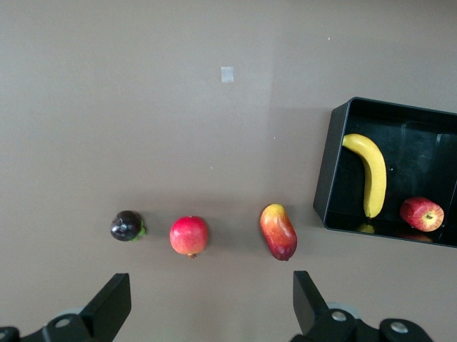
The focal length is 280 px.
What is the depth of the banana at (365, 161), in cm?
58.2
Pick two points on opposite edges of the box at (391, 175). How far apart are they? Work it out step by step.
Actual size ≈ 23.8 cm
Edges: (383, 236), (402, 105)
Size in pixels = √((402 - 383)² + (236 - 105)²) = 132 px
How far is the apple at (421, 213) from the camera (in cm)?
56.9
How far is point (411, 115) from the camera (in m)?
0.519
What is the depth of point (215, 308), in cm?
63.5
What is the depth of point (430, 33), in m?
0.546
